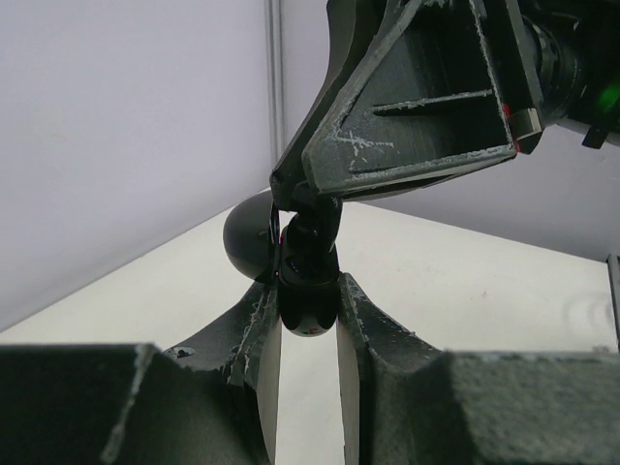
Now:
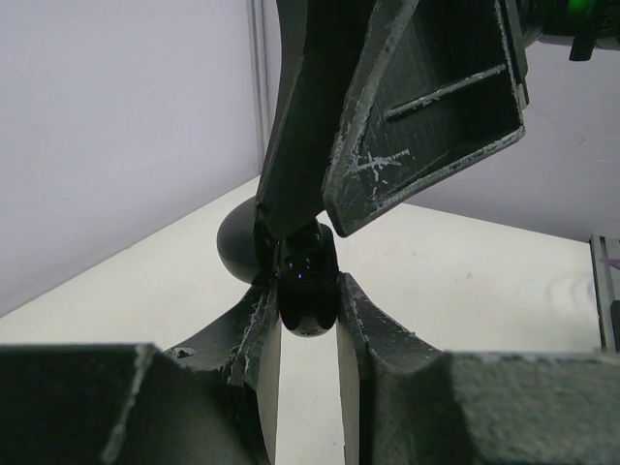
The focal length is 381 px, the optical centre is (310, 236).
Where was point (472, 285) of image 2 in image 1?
[486, 303]
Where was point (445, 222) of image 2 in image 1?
[458, 238]
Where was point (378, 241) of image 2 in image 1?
[390, 256]
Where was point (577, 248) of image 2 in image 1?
[594, 268]
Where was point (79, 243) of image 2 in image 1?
[92, 251]
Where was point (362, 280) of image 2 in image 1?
[375, 296]
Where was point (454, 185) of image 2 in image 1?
[468, 200]
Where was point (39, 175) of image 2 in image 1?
[56, 183]
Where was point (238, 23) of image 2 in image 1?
[255, 36]
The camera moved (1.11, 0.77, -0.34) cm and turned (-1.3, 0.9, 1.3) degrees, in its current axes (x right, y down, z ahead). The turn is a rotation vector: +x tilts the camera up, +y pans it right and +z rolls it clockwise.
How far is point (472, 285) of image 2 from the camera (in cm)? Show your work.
In image 1: (486, 303)
Lens distortion: small
Corrected for the turn = (486, 303) rotated by (1.3, -0.9, -1.3) degrees = (480, 290)
Disparity in x = 480 - 472 = 8 px, too small to triangulate
Estimated depth ≈ 56.1 cm
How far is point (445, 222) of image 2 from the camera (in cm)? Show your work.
In image 1: (458, 238)
Lens distortion: small
Corrected for the turn = (458, 238) rotated by (1.3, -0.9, -1.3) degrees = (451, 226)
Disparity in x = 451 - 445 = 6 px, too small to triangulate
Estimated depth ≈ 72.7 cm
